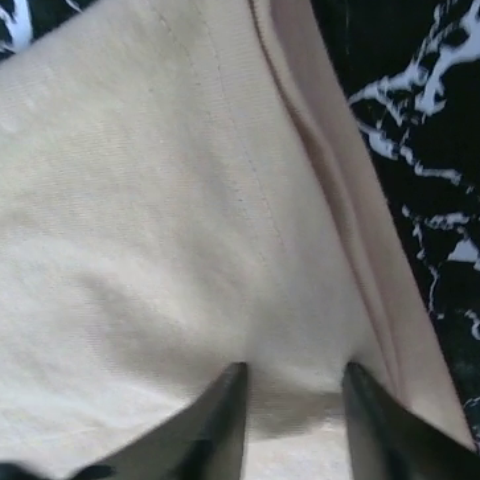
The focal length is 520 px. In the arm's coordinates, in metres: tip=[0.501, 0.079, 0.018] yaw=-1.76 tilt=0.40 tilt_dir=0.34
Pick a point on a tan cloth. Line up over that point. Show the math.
Tan cloth: at (142, 209)
Spot straight below the gripper: (295, 375)
Offset right in the image ≈ -0.038 m
Offset up in the image ≈ 0.049 m
Image right, in the arm's axes = (cos(yaw), sin(yaw)) = (cos(-1.76), sin(-1.76)) = (-0.188, -0.982)
Image up, in the arm's axes = (-sin(yaw), cos(yaw)) = (0.982, -0.188)
Move = offset right × image right + offset up × image up = -0.038 × (-0.188, -0.982) + 0.049 × (0.982, -0.188) = (0.055, 0.028) m
Target = tip + move = (0.501, 0.079) + (0.055, 0.028) = (0.556, 0.107) m
Distance to move = √(0.055² + 0.028²) = 0.062 m
Lined up already (within 0.02 m)? 0.062 ≥ 0.02, so no
